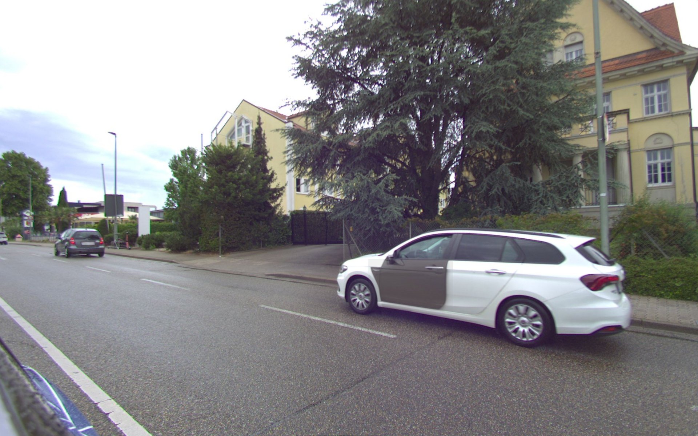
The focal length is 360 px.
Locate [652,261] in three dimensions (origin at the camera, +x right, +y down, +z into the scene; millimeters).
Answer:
(3271, 455, 3838)

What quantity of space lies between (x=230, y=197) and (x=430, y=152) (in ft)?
35.3

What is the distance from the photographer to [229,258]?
17.8 metres

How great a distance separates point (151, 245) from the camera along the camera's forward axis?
23.9m

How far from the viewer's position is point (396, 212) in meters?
11.0

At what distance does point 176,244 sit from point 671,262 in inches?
847

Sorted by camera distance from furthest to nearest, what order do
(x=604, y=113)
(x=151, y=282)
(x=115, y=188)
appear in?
(x=115, y=188) > (x=151, y=282) > (x=604, y=113)

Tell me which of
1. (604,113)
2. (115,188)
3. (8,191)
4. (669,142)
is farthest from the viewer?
(8,191)

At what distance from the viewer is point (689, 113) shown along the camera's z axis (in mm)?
16866

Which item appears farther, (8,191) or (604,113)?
(8,191)

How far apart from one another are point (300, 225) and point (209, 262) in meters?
7.18

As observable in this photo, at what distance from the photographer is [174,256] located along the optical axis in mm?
19938

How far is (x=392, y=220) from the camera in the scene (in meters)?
11.4

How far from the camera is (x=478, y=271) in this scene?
492 cm

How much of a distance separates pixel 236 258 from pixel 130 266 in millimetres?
4486

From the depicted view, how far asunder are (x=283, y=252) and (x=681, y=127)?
2000 centimetres

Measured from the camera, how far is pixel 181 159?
46586mm

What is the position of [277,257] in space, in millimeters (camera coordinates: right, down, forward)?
(-3145, 1884, 17155)

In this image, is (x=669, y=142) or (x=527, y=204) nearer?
(x=527, y=204)

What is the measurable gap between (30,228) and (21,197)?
2369cm

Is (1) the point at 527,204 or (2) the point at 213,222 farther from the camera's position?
(2) the point at 213,222

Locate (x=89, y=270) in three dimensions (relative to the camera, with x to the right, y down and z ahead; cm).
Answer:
(-961, 198, 1374)

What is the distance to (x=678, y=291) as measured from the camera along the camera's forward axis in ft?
12.1
